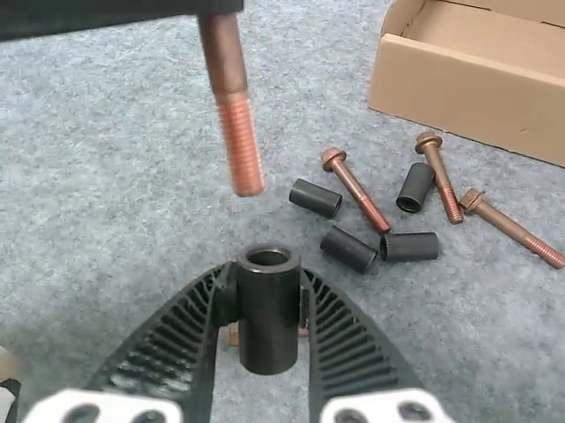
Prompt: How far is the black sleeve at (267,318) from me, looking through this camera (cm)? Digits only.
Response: 12.3

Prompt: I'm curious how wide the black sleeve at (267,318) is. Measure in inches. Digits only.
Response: 0.8

